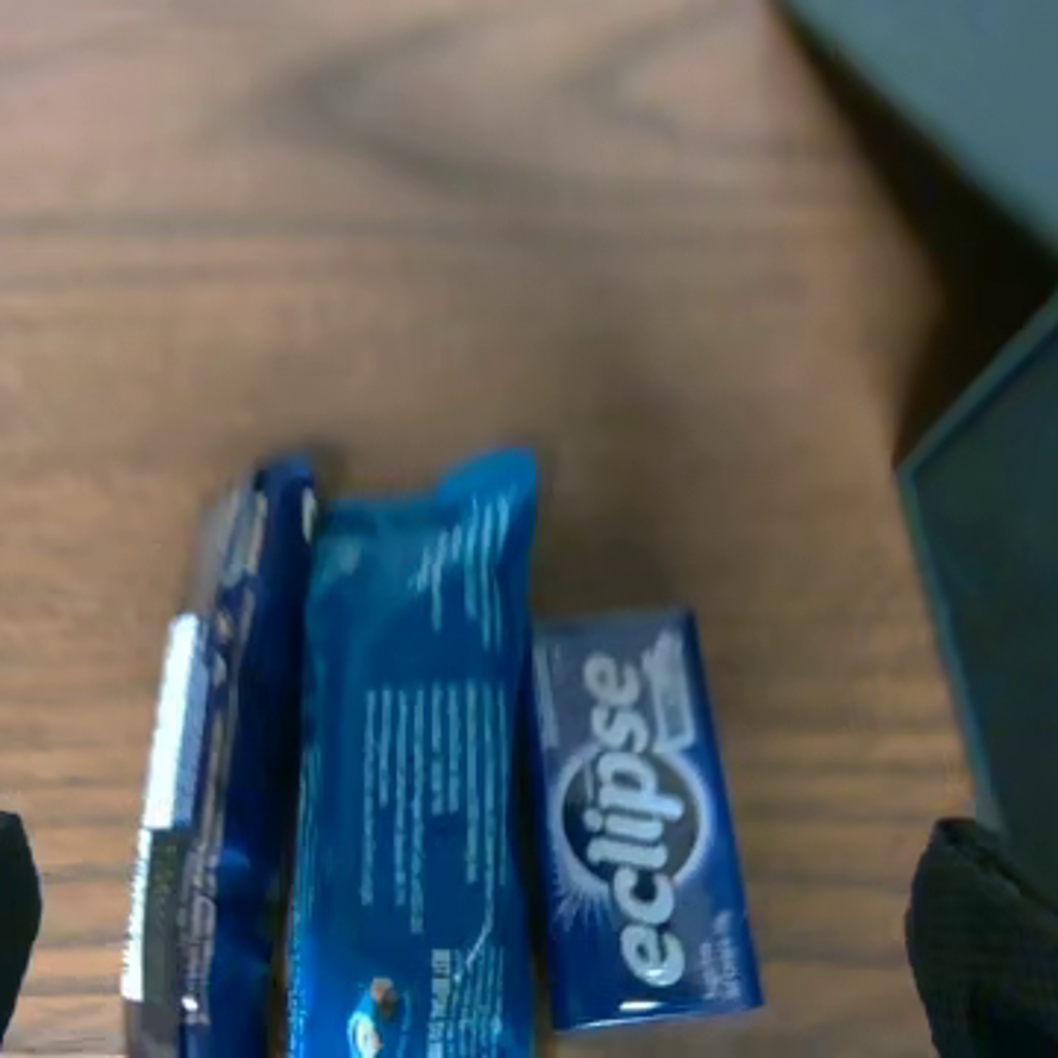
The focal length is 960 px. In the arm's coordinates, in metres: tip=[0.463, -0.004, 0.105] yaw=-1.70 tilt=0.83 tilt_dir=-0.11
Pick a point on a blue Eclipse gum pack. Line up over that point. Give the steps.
Blue Eclipse gum pack: pixel (645, 924)
Going straight down, the gripper lands at: (467, 883)
Offset right in the picture ≈ 0.033 m
Offset up in the picture ≈ -0.007 m
Picture right, in the arm's axes = (cos(yaw), sin(yaw)) = (cos(-1.70), sin(-1.70)) = (-0.129, -0.992)
Picture up, in the arm's axes = (-sin(yaw), cos(yaw)) = (0.992, -0.129)
Move = offset right × picture right + offset up × picture up = 0.033 × (-0.129, -0.992) + (-0.007) × (0.992, -0.129) = (-0.011, -0.032) m
New position = tip + move = (0.463, -0.004) + (-0.011, -0.032) = (0.452, -0.036) m
Length of the move = √((-0.011)² + (-0.032)²) = 0.034 m
Lined up already (within 0.02 m)? 0.034 ≥ 0.02, so no
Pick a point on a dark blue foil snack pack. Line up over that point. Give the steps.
Dark blue foil snack pack: pixel (218, 774)
Going straight down, the gripper lands at: (467, 883)
Offset right in the picture ≈ -0.050 m
Offset up in the picture ≈ 0.021 m
Picture right, in the arm's axes = (cos(yaw), sin(yaw)) = (cos(-1.70), sin(-1.70)) = (-0.129, -0.992)
Picture up, in the arm's axes = (-sin(yaw), cos(yaw)) = (0.992, -0.129)
Move = offset right × picture right + offset up × picture up = -0.050 × (-0.129, -0.992) + 0.021 × (0.992, -0.129) = (0.027, 0.047) m
New position = tip + move = (0.463, -0.004) + (0.027, 0.047) = (0.490, 0.043) m
Length of the move = √(0.027² + 0.047²) = 0.054 m
Lined up already (within 0.02 m)? 0.054 ≥ 0.02, so no
